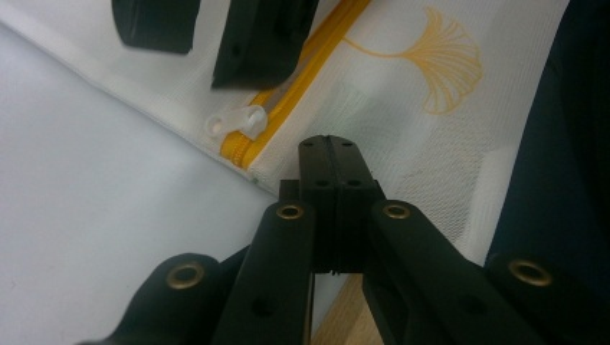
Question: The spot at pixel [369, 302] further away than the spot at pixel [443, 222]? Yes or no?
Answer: no

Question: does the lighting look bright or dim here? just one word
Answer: dim

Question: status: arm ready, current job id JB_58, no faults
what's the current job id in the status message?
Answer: the current job id is JB_58.

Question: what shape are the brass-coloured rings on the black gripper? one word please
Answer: round

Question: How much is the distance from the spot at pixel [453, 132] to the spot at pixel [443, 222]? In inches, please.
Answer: 1.5 inches

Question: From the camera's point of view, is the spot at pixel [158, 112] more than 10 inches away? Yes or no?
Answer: no

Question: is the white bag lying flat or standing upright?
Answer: the white bag is lying flat.

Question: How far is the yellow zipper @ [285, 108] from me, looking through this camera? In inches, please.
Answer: 4.8 inches

